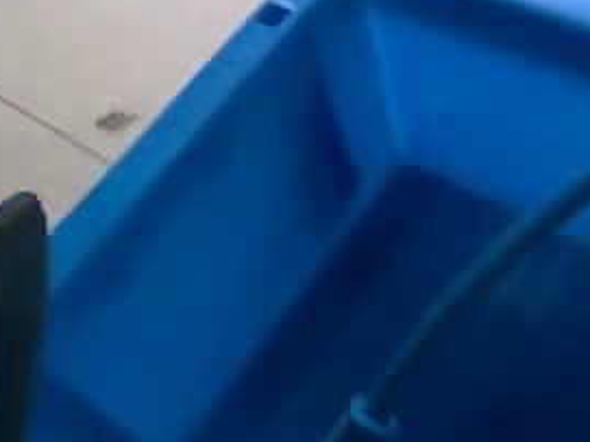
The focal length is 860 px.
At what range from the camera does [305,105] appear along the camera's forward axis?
0.208 meters

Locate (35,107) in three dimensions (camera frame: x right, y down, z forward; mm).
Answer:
(-100, -44, 324)

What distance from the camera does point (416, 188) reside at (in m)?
0.249

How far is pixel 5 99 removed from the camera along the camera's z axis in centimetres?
33.3

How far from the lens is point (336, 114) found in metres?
0.219

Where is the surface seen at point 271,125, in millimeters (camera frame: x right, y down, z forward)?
(-6, -23, 200)

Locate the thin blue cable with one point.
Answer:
(575, 199)

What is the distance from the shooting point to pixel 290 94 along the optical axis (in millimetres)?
201

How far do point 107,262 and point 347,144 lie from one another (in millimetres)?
80

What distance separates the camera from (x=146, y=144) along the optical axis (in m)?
0.181

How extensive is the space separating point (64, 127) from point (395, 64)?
0.147 metres

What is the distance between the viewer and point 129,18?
0.340 m

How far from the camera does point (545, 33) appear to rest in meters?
0.180
